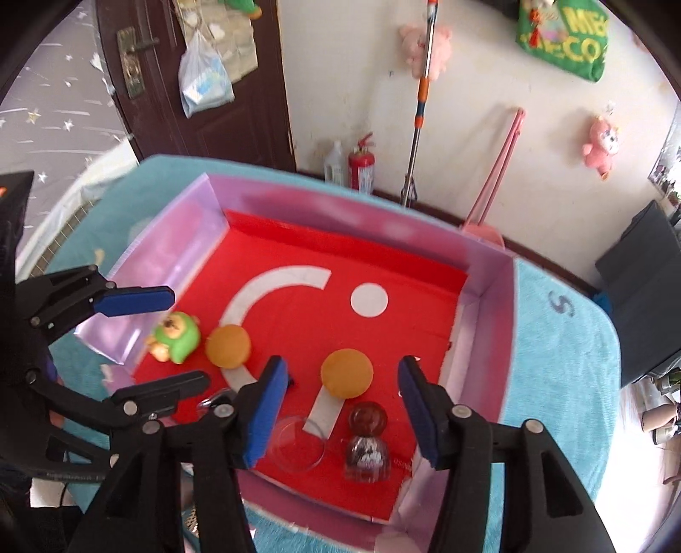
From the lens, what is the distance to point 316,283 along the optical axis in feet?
0.78

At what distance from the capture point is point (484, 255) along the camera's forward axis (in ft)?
0.60

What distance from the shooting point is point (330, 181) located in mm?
1286

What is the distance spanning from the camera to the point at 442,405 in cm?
8.0

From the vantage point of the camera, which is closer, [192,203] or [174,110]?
[192,203]

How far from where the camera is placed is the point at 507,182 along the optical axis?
0.89 meters

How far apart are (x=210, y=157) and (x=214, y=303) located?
918 millimetres

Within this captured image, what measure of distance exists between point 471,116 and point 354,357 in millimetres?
1066

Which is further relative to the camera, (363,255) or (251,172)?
(251,172)

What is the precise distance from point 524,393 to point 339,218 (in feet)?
0.75

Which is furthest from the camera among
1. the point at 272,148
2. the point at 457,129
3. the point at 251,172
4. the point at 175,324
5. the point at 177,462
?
the point at 272,148

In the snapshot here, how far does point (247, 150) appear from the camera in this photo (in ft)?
3.33

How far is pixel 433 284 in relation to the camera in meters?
0.22

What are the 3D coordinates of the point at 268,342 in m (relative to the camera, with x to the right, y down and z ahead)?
(-0.061, 0.040, 0.210)

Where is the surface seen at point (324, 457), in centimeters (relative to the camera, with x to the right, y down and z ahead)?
(-1.2, 11.7, 16.3)

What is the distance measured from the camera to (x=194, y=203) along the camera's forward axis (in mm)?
237

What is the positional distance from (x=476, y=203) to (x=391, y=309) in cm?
107.8
